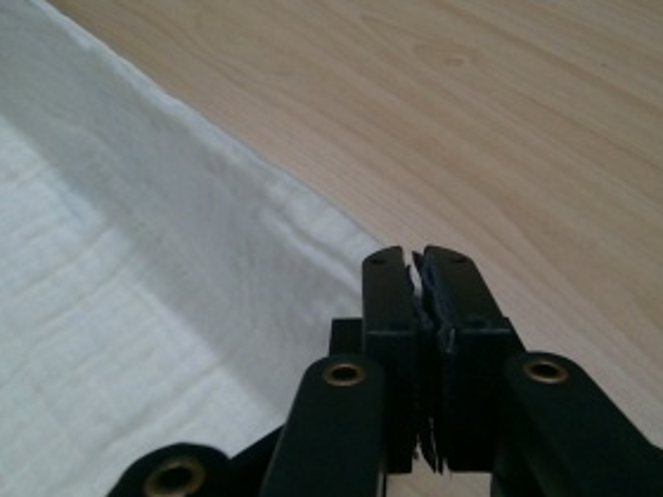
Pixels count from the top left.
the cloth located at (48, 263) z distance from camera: 21.0cm
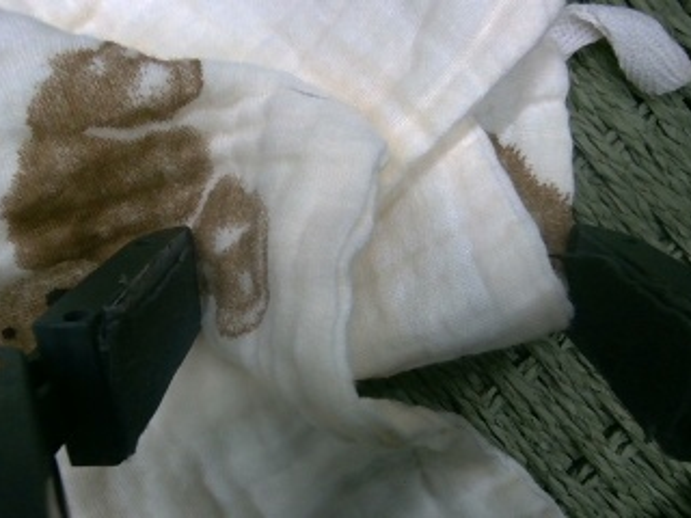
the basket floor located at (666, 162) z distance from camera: 10.8cm
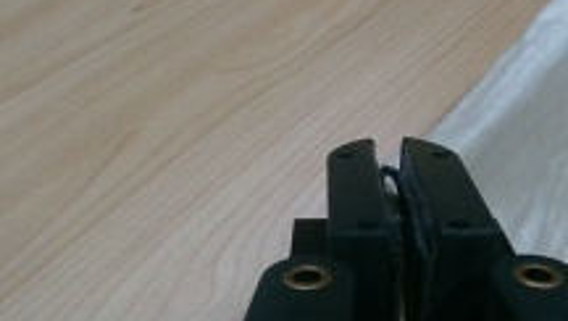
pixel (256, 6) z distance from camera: 27.9cm
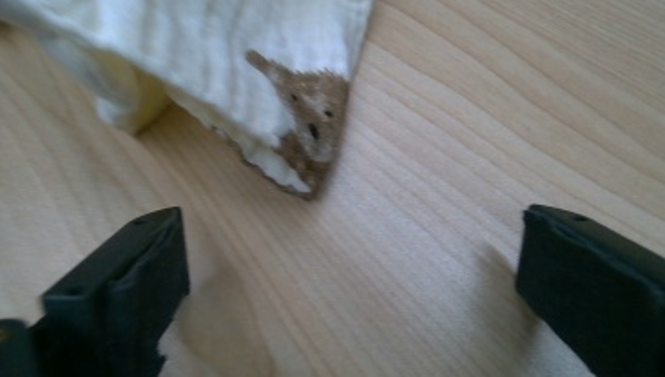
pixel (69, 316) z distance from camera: 5.1cm
